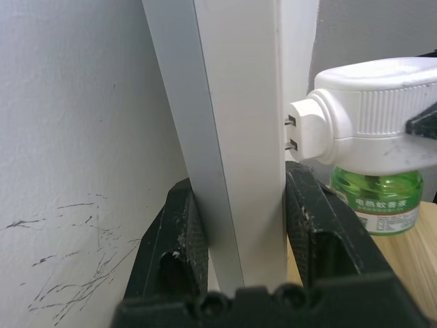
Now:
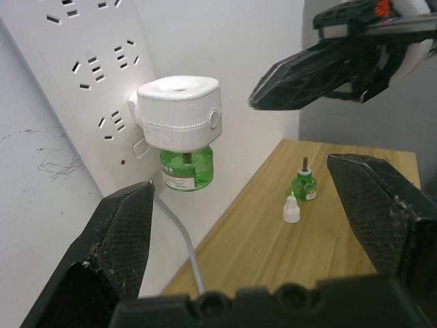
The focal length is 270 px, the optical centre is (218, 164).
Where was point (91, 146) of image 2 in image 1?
hidden
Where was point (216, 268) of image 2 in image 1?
out of view
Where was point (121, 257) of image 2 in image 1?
on the gripper
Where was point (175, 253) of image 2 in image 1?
out of view
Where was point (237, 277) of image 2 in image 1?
out of view
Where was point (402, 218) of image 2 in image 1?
on the gripper
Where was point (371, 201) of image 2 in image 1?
on the gripper
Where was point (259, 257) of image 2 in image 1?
out of view
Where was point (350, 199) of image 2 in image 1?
on the gripper
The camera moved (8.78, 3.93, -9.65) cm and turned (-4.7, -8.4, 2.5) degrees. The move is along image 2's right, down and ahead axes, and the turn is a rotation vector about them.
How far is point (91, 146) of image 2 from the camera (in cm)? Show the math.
Same point in image 1: hidden, so can't triangulate
Depth ≈ 20.3 cm
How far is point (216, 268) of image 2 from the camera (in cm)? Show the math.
Same point in image 1: out of view, so can't triangulate
Depth ≈ 35.5 cm
